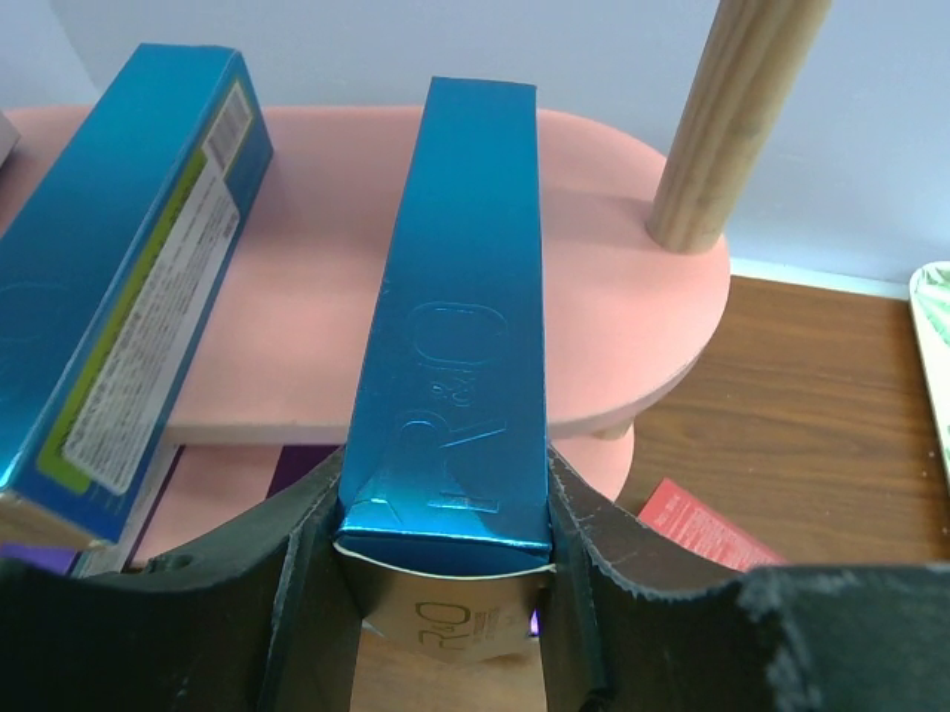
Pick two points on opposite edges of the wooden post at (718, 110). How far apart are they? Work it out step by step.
True size ≈ 2.8 cm
Opposite edges: (689, 97), (767, 133)
Size in the image = sqrt((767 - 689)^2 + (133 - 97)^2) = 86 px
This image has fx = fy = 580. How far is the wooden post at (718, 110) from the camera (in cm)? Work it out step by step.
Depth = focal length * true size / size in the image = 580 * 2.8 / 86 = 18.9 cm
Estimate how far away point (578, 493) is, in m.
0.11
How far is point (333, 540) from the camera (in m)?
0.11
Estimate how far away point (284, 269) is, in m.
0.23
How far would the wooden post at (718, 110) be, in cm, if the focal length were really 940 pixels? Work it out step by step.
Depth = focal length * true size / size in the image = 940 * 2.8 / 86 = 30.6 cm
